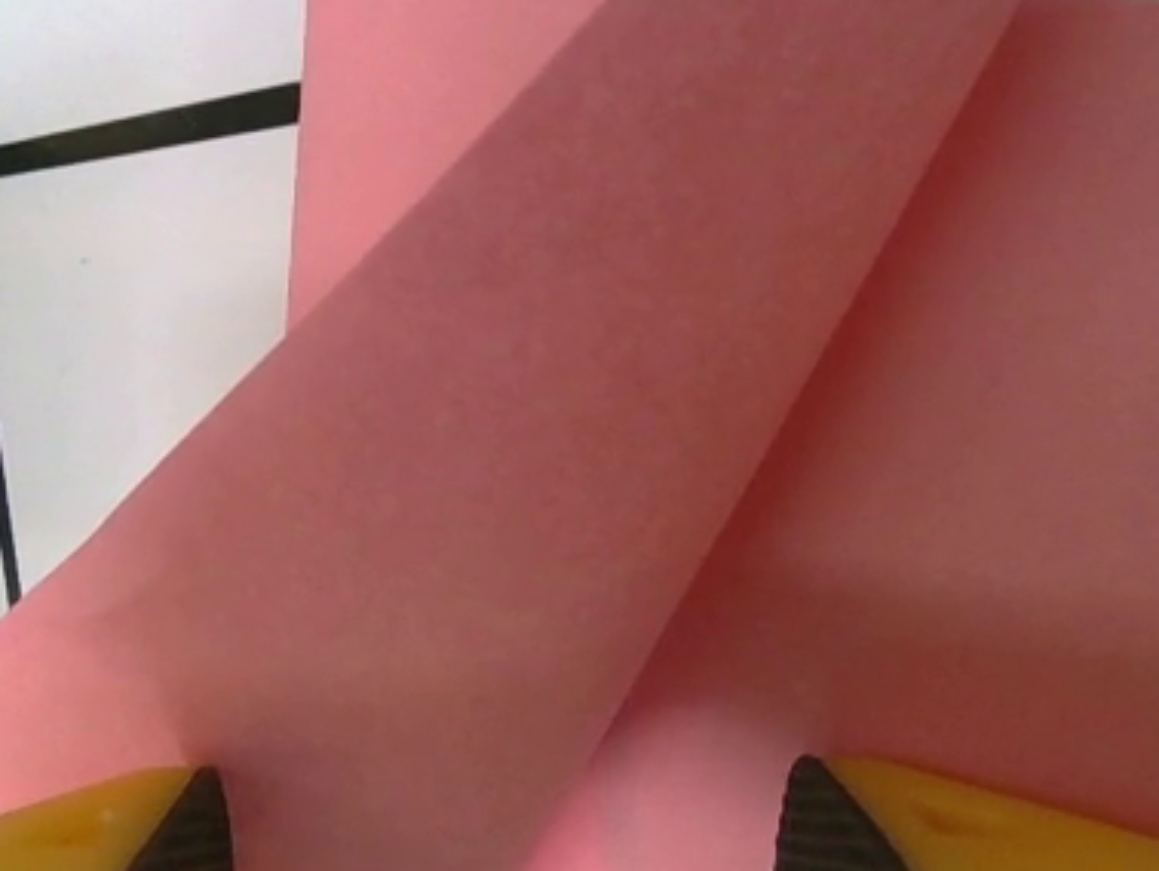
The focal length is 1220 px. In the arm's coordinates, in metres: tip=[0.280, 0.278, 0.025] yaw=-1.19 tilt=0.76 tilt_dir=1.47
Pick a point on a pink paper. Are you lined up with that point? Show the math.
Pink paper: at (384, 596)
Going straight down, the gripper lands at: (563, 792)
Error right in the picture ~ -0.010 m
Error up in the picture ~ 0.017 m
Picture right, in the arm's axes = (cos(yaw), sin(yaw)) = (cos(-1.19), sin(-1.19)) = (0.372, -0.928)
Picture up, in the arm's axes = (-sin(yaw), cos(yaw)) = (0.928, 0.372)
Move = error right * picture right + error up * picture up = -0.010 * (0.372, -0.928) + 0.017 * (0.928, 0.372) = (0.012, 0.016) m
Goal = tip + move = (0.280, 0.278) + (0.012, 0.016) = (0.292, 0.294) m
Length of the move = sqrt(0.012**2 + 0.016**2) = 0.02000 m
Lined up (within 0.02 m)? 0.02000 >= 0.02, so no
